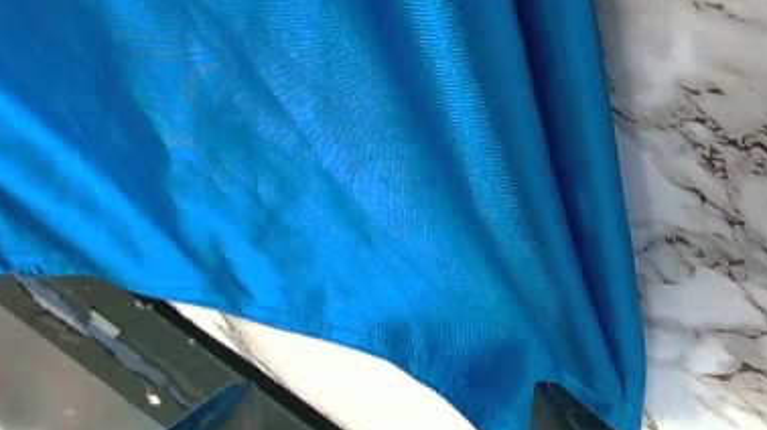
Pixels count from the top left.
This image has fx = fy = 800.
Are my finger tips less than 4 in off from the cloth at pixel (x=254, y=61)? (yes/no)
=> yes
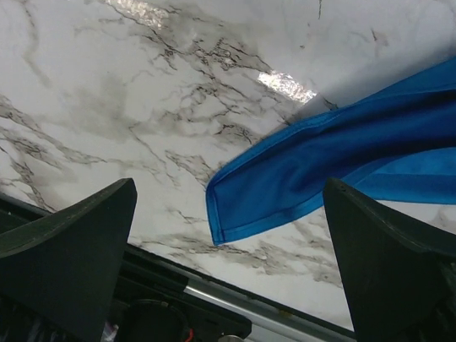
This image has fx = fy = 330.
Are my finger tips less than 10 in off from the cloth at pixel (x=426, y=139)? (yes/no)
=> yes
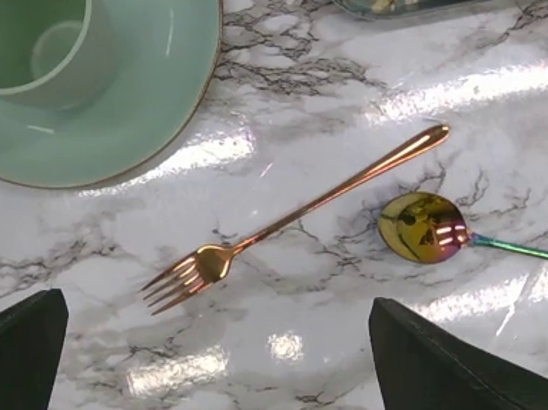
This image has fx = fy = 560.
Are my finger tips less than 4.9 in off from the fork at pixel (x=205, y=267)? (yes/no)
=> no
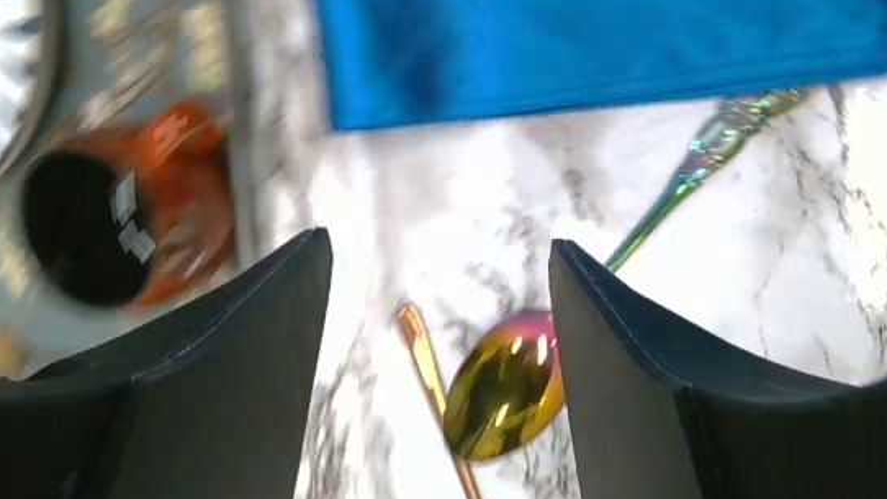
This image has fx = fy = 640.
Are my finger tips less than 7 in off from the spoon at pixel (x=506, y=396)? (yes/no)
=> yes
